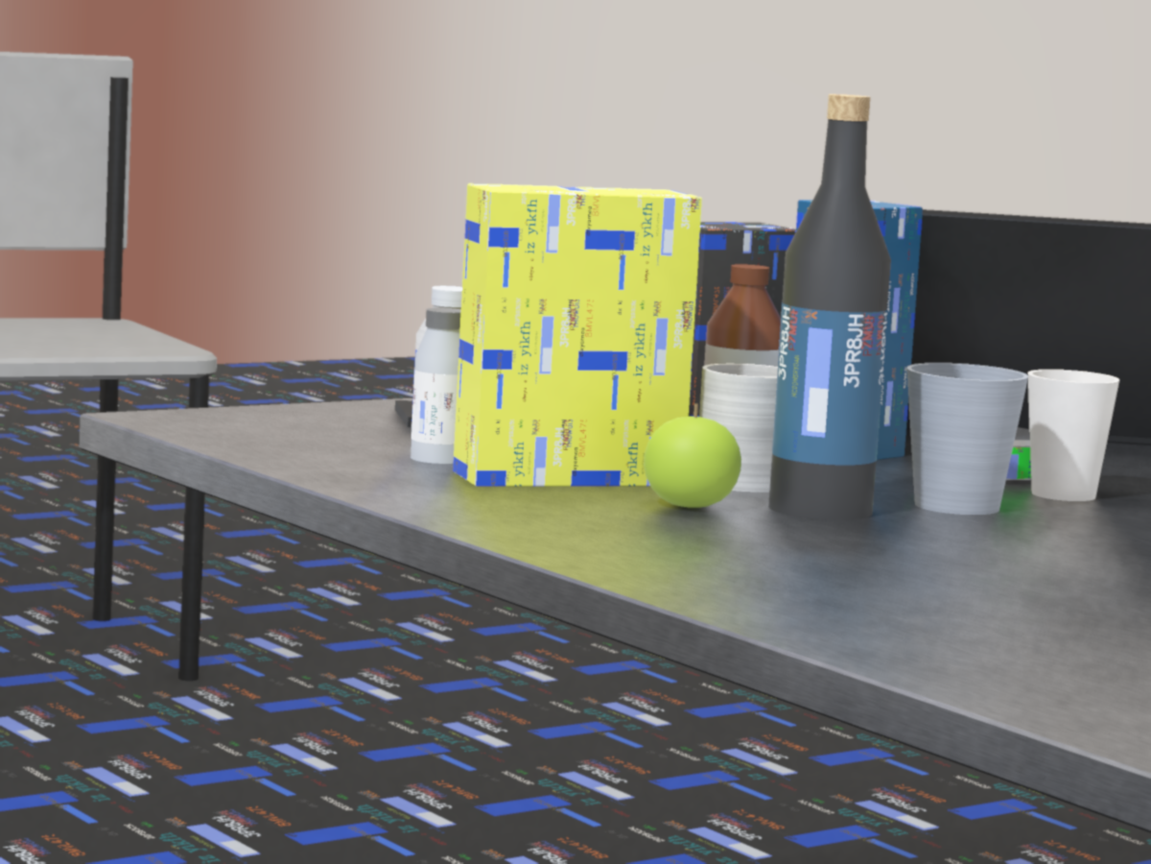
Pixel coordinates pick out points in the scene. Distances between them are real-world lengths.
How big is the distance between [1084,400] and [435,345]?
494 millimetres

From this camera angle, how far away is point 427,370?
7.328 ft

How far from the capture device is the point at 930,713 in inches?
62.22

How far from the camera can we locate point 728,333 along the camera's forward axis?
90.33 inches

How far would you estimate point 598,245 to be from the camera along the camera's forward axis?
2.150 metres

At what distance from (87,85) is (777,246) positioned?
2.102 m

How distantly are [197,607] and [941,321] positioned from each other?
1.852m

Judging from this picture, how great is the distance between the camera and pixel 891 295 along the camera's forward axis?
92.82 inches

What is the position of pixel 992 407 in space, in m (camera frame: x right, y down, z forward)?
(0.304, -0.018, 2.130)

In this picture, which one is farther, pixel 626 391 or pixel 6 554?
pixel 6 554

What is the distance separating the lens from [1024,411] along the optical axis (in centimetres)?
253.0

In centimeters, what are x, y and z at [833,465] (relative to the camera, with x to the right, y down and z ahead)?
(18.5, 2.4, 209.2)

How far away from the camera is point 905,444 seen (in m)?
2.471

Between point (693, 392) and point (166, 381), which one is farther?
point (166, 381)

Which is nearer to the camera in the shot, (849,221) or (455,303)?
(849,221)

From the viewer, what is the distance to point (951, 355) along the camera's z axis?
2.499m

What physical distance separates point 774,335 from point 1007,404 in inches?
9.21
